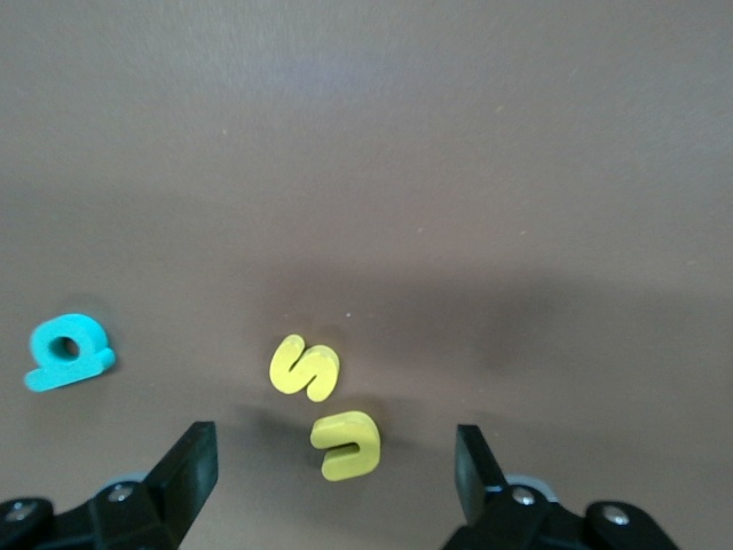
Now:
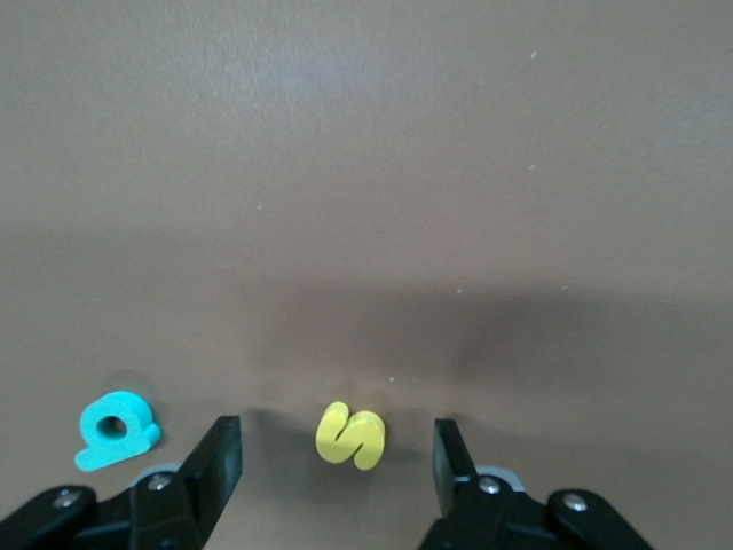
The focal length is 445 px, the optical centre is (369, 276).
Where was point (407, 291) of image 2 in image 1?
[369, 229]
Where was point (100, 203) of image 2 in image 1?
[59, 116]
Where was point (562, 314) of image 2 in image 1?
[518, 262]
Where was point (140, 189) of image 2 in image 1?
[103, 105]
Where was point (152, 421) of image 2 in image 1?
[107, 345]
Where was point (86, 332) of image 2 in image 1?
[41, 251]
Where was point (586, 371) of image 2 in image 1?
[536, 320]
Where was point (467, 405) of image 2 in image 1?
[421, 346]
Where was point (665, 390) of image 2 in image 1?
[608, 342]
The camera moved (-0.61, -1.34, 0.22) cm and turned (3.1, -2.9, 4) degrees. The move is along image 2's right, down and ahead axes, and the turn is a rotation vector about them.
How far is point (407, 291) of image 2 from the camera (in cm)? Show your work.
In image 1: (369, 229)
Lens distortion: small
Corrected for the turn = (369, 229) rotated by (-3.1, 2.9, -4) degrees = (389, 253)
Parallax in y = 253 - 291 = -38 px
Pixels from centre = 253 - 276 = -23 px
Depth = (focal length * move down - pixels from centre * move ahead) / parallax = (445 * (-1.34) - (-23) * 0.22) / (-38) = (-596.3 - (-5.06)) / (-38) = -591.24 / (-38) = 15.6 cm
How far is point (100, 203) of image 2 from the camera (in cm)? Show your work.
In image 1: (59, 116)
Lens distortion: small
Corrected for the turn = (59, 116) rotated by (-3.1, 2.9, -4) degrees = (87, 167)
Parallax in y = 167 - 203 = -36 px
Pixels from centre = 167 - 276 = -109 px
Depth = (focal length * move down - pixels from centre * move ahead) / parallax = (445 * (-1.34) - (-109) * 0.22) / (-36) = (-596.3 - (-23.98)) / (-36) = -572.32 / (-36) = 15.9 cm
